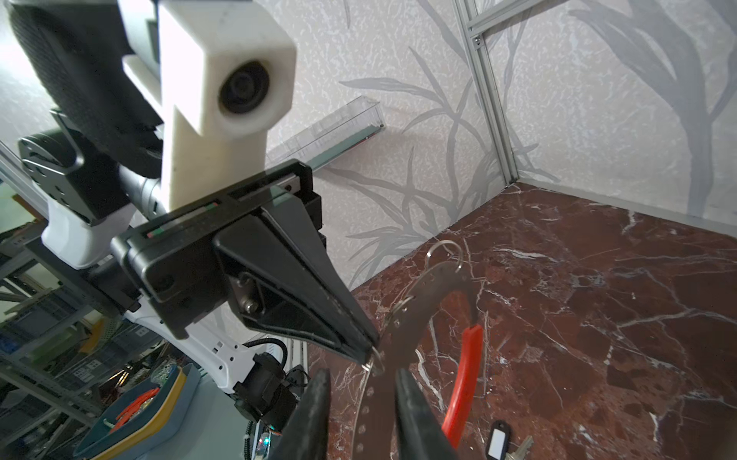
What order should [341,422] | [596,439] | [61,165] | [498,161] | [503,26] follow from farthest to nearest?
1. [498,161]
2. [503,26]
3. [341,422]
4. [596,439]
5. [61,165]

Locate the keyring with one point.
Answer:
(445, 254)

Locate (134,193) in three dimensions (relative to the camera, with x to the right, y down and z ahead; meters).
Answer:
(-0.147, -0.024, 0.170)

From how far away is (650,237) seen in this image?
427 mm

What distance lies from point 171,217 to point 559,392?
0.45m

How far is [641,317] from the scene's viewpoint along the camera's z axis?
35.2cm

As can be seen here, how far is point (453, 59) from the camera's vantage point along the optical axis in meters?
0.66

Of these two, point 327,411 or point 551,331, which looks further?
point 551,331

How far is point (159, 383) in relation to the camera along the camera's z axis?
0.69 metres

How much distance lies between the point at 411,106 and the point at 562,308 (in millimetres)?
534

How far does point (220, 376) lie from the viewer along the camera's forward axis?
410 millimetres

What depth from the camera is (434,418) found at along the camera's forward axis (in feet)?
0.22

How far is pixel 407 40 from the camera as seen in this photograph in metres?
0.63

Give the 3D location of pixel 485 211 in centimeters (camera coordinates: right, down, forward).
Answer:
(34.4, -5.2, 70.6)

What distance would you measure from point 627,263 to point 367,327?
0.52m

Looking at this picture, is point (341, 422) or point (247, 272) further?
point (341, 422)

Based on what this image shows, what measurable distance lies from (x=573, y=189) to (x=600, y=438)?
0.49 m

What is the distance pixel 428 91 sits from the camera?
2.221ft
